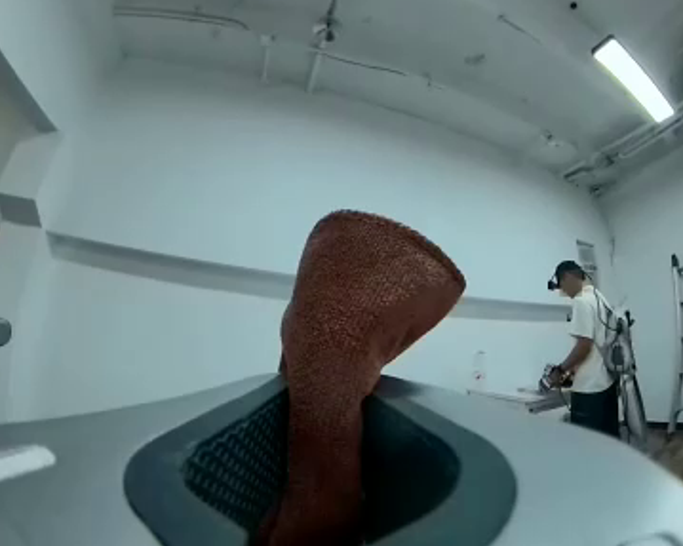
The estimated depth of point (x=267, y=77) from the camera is 1.98m.
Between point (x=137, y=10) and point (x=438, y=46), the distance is 2.35m.
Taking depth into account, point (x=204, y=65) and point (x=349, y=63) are 1.20m apart.
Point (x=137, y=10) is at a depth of 1.32m.
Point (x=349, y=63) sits 1.85m from the camera.
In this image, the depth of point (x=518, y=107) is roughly 2.15m.
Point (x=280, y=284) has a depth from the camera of 1.86m.
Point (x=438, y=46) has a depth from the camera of 1.79m.
